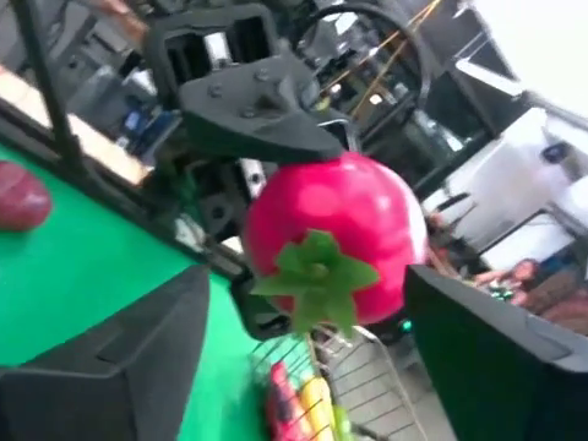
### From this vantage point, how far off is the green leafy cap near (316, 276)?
0.134 m

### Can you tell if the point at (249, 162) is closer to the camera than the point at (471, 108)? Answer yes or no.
yes

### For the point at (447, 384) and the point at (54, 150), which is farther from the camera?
the point at (54, 150)

